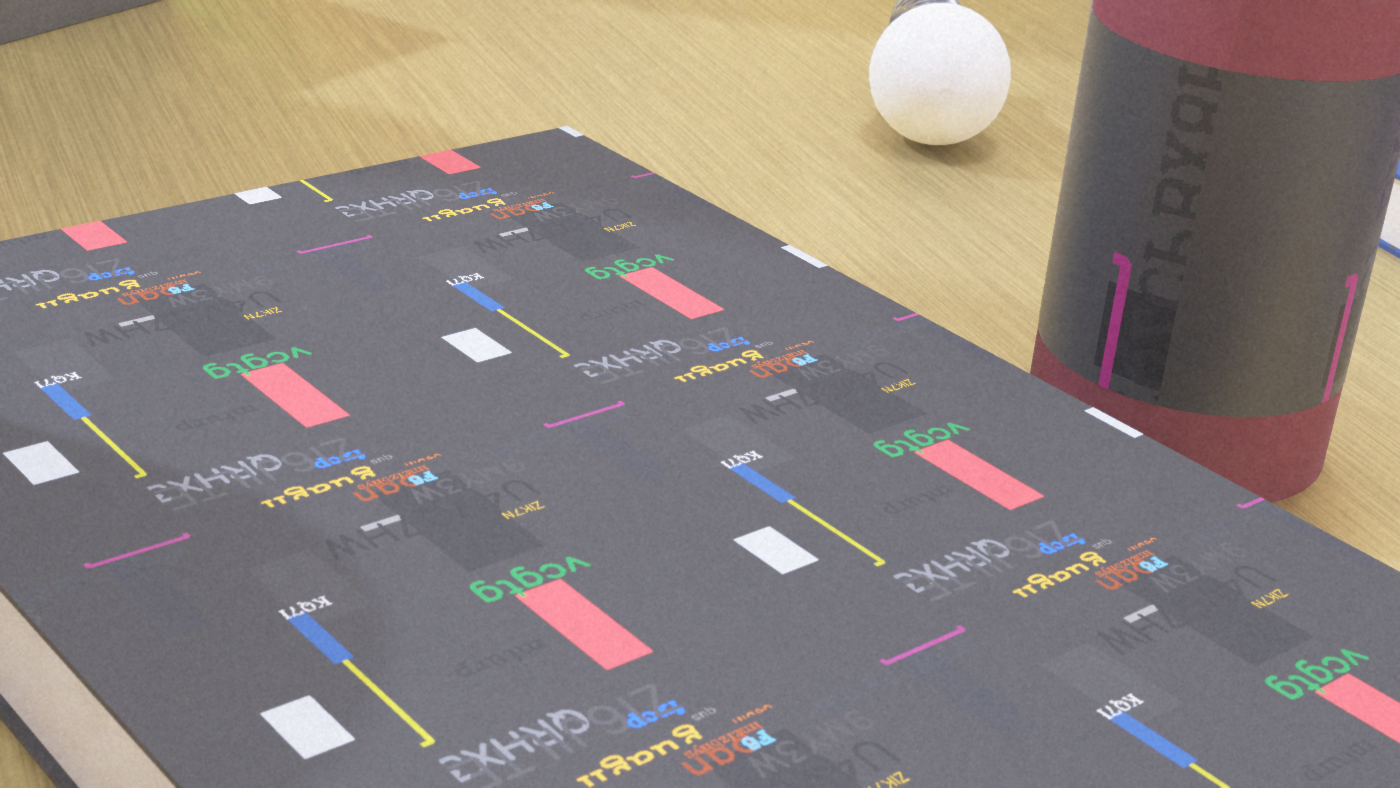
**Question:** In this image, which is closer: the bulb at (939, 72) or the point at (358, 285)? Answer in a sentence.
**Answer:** The point at (358, 285) is the nearer one.

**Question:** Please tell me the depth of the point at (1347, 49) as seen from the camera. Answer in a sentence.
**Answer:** I'd estimate 27.6cm.

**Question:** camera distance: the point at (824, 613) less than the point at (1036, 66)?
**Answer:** Yep

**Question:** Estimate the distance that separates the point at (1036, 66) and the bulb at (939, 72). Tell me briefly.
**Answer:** Just about 7.7cm.

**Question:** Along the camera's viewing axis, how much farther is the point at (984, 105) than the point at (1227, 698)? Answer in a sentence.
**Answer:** It's 19.0cm deeper.

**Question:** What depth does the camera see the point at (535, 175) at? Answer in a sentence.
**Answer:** It's 34.6cm away.

